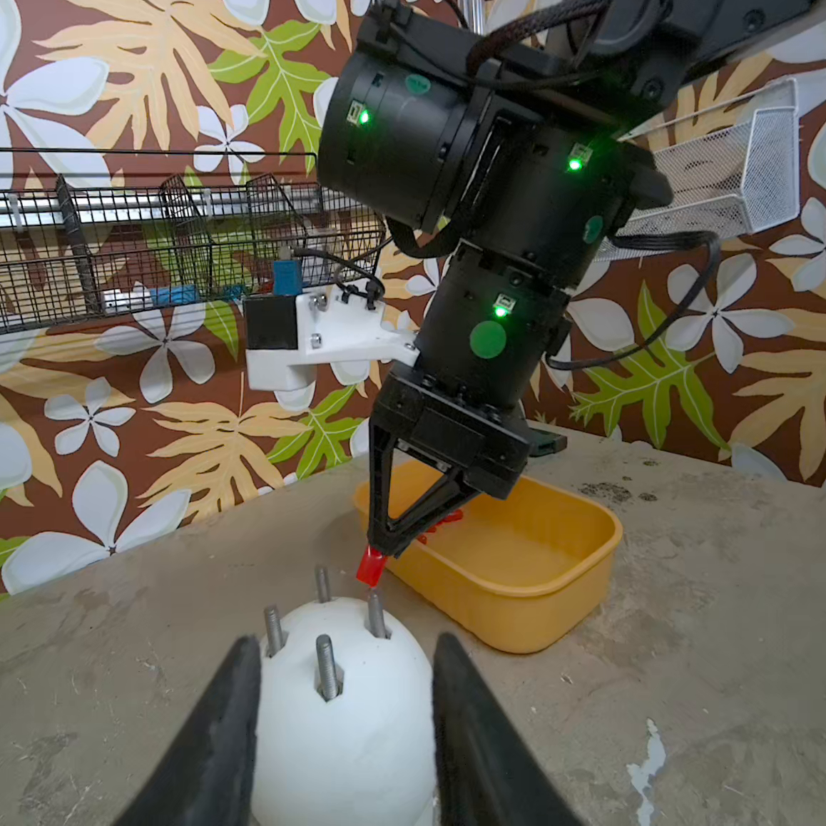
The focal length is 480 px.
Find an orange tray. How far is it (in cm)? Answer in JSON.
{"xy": [513, 566], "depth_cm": 47.2}
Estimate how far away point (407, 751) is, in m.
0.231
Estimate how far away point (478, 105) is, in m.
0.189
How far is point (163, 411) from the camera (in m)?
0.650
